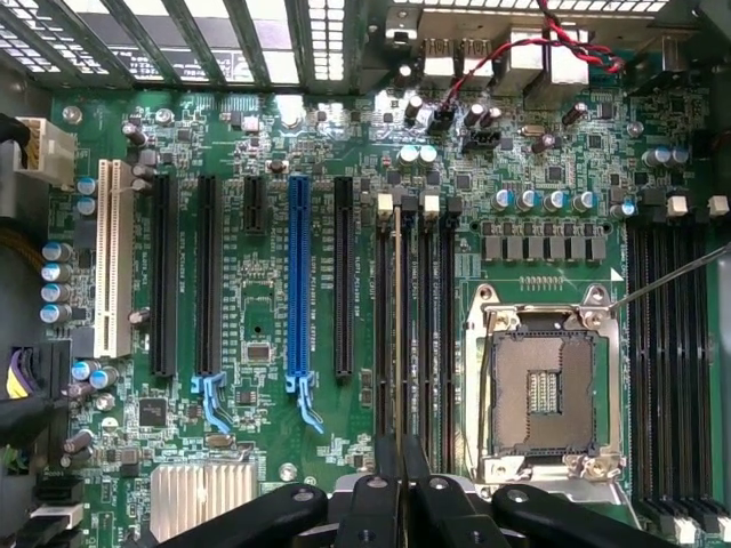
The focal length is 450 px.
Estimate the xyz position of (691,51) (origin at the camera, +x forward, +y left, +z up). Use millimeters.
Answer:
(212, -156, 108)

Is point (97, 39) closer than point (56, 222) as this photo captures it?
Yes

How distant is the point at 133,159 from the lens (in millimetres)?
208

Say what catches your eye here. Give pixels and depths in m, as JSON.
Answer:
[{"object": "ram", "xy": [396, 320], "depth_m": 0.206}, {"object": "open CPU socket", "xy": [543, 387], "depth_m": 0.215}]

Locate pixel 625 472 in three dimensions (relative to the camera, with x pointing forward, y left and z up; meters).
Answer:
(0.217, -0.127, -0.094)

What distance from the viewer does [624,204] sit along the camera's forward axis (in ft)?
0.701

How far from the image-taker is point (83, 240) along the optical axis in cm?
20.3

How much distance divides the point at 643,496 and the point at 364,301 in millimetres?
163

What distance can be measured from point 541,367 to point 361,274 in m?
0.097

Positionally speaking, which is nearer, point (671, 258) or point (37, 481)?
point (37, 481)

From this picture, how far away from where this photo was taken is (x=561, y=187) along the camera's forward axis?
0.725 ft

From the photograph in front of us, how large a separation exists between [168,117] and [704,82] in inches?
10.52

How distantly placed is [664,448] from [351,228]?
0.185m

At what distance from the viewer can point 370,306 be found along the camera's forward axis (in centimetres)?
21.3

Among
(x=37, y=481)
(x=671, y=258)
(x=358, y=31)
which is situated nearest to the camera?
(x=358, y=31)

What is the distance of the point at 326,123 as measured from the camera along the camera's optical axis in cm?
21.6

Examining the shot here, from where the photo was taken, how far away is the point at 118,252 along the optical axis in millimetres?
194

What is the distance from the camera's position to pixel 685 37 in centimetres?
20.0
